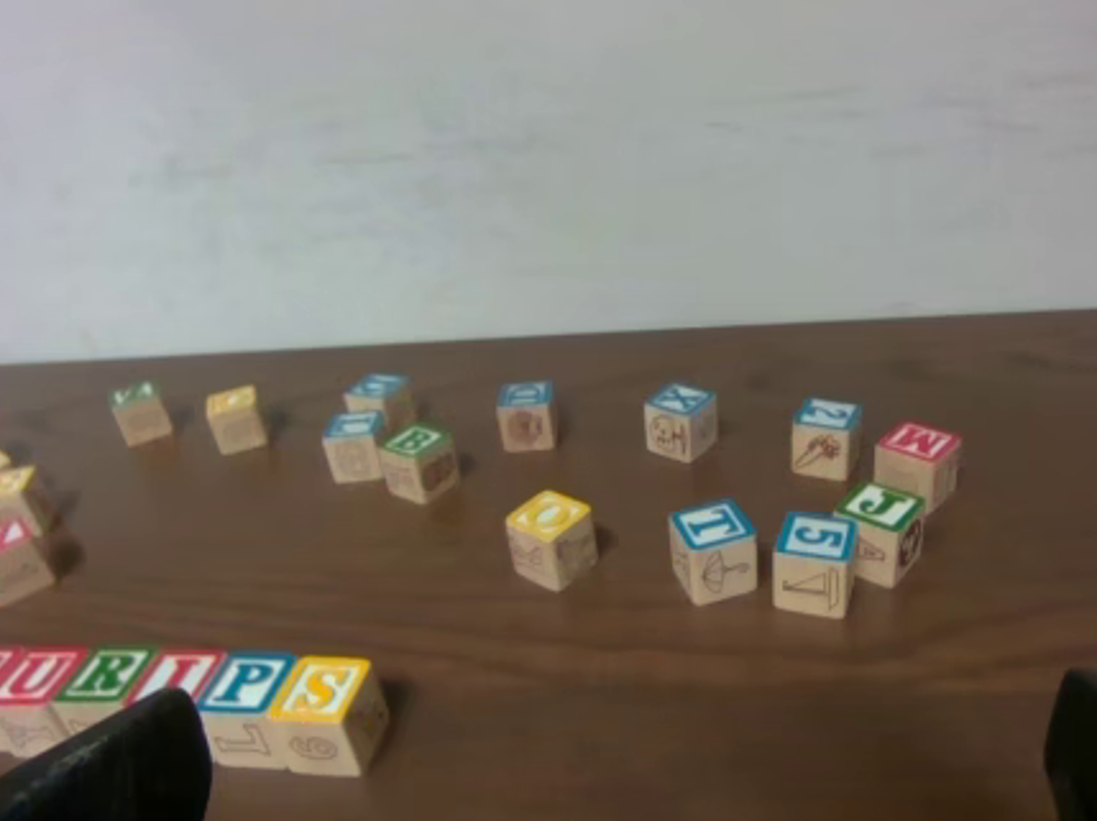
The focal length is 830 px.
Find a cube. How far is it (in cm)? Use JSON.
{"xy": [814, 548], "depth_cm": 33.7}
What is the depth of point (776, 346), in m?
0.58
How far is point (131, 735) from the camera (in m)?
0.08
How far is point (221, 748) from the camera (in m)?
0.30
